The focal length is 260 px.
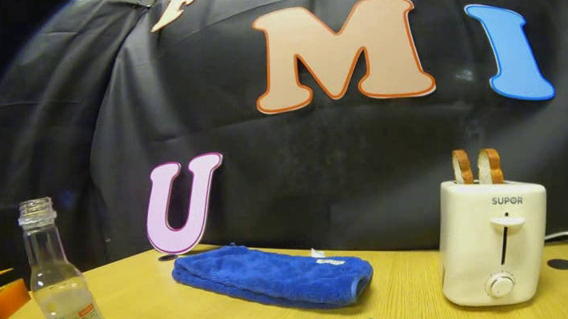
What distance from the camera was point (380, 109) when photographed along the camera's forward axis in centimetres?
50.8

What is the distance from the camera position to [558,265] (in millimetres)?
222

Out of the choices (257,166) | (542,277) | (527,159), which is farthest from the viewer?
(257,166)

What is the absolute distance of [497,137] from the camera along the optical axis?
40.8 cm

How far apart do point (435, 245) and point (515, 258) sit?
29.2 cm

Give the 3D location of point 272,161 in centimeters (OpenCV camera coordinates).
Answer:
(-2.9, 0.6, 63.1)

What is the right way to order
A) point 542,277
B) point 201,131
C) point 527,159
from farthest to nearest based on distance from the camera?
point 201,131
point 527,159
point 542,277

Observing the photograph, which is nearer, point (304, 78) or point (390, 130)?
point (390, 130)

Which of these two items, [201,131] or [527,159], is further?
[201,131]

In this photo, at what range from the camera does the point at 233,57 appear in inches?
25.92

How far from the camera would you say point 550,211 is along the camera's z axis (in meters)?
0.324

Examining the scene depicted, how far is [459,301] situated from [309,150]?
458mm

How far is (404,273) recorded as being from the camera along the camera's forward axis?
1.245ft

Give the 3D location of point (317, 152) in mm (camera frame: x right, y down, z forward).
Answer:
(74, -19, 578)

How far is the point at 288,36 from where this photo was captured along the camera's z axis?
22.09 inches

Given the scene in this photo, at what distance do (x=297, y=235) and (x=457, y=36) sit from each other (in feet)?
2.236

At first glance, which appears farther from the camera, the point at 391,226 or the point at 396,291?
the point at 391,226

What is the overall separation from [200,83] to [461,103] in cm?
68.6

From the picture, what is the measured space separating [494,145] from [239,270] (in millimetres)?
587

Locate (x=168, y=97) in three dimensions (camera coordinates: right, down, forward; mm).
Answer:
(-400, -252, 798)

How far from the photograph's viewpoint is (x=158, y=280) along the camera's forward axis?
1.510 ft

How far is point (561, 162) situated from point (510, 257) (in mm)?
380

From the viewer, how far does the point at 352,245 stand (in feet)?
1.843
